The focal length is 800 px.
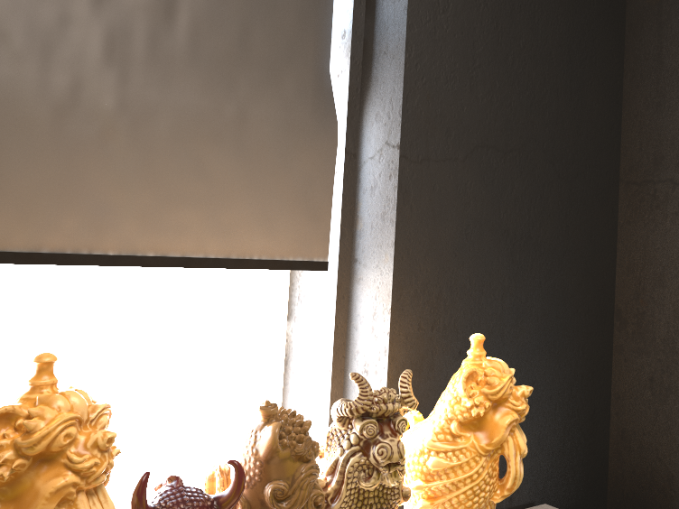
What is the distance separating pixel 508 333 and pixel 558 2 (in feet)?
3.92

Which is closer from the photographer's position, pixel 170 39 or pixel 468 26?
pixel 170 39

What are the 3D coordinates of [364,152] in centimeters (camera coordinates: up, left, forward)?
(32, -8, 252)

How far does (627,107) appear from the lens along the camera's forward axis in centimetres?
299

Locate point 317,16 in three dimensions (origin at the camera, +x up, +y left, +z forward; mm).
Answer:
(742, 70, 2451)

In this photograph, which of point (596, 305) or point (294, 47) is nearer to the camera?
point (294, 47)

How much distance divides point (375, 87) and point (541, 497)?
5.03ft

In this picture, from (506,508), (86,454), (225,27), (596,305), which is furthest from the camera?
(596,305)

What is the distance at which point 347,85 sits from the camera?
2.53 m

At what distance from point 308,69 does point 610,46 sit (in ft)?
4.16

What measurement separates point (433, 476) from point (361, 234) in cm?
83

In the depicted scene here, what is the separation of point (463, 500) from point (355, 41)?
1415 mm

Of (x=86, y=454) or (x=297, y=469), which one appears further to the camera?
(x=297, y=469)

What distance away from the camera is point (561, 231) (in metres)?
2.83

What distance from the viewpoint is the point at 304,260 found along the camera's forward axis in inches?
97.3

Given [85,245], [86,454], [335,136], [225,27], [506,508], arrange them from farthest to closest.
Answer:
[506,508] > [335,136] > [225,27] > [85,245] > [86,454]

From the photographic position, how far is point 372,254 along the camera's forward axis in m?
2.47

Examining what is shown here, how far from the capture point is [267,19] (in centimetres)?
235

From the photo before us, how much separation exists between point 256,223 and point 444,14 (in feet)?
2.89

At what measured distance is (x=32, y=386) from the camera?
1429mm

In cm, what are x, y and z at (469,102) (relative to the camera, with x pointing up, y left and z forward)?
(49, -42, 254)

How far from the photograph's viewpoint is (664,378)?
2.86m

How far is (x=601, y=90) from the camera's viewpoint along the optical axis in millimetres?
2936
